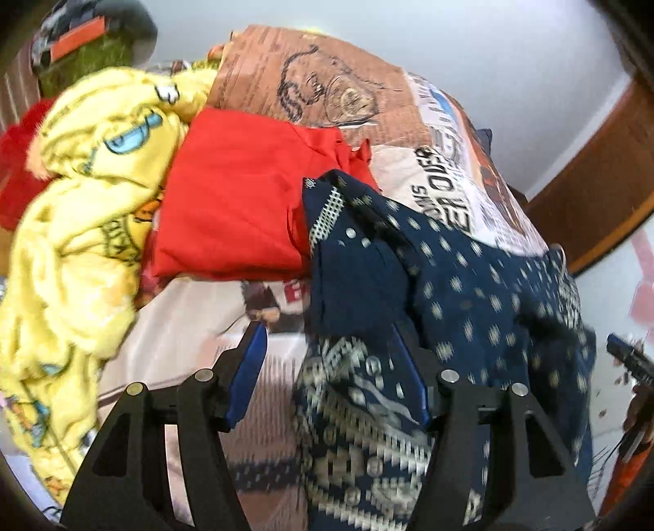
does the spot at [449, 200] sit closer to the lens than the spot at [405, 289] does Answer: No.
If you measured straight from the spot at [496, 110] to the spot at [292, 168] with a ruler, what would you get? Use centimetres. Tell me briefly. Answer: approx 164.1 centimeters
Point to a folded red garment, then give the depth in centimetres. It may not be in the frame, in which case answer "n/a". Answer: [233, 196], 23.1 centimeters
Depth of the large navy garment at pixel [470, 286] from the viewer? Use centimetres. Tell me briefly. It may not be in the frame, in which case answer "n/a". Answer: Maybe 19.4 centimeters.
